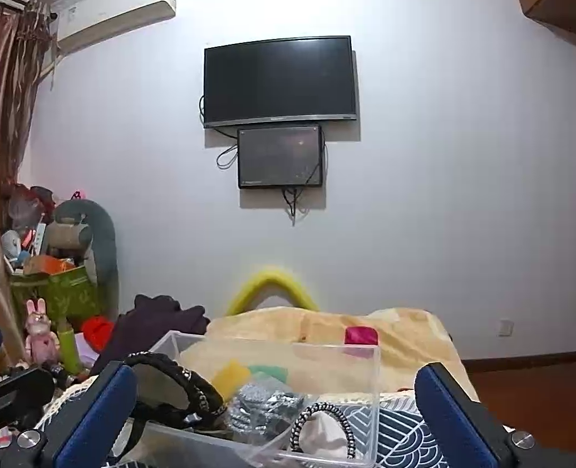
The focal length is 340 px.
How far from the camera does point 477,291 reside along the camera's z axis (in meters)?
1.571

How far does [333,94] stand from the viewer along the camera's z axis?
4.962 feet

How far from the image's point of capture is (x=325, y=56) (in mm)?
1491

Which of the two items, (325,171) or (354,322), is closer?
(354,322)

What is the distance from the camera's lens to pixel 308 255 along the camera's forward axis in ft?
5.498

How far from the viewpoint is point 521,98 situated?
141.2 cm

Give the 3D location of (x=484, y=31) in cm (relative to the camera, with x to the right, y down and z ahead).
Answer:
(105.2, -111.8, 139.8)

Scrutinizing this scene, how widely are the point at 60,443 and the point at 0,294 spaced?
1.930 metres

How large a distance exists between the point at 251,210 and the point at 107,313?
102.7cm

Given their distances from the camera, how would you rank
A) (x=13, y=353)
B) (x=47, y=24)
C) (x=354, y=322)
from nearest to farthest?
(x=354, y=322) → (x=13, y=353) → (x=47, y=24)

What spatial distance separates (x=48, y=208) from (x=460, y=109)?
232.7 centimetres

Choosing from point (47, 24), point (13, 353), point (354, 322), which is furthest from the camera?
point (47, 24)

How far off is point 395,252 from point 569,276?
3.608 ft

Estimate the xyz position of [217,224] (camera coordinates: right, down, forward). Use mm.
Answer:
(-356, -51, 1721)

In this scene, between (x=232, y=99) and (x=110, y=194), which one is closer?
(x=232, y=99)

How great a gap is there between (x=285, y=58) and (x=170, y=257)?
118.9cm

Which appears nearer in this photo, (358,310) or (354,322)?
(354,322)

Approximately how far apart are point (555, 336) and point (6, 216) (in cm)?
338.8

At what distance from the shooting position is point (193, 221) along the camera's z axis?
1.735m

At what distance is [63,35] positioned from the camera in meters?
1.578

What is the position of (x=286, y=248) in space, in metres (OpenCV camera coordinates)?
(-0.006, 0.070, 1.685)

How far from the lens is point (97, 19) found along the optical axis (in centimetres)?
153.7

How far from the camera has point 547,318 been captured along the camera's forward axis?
1.515 meters
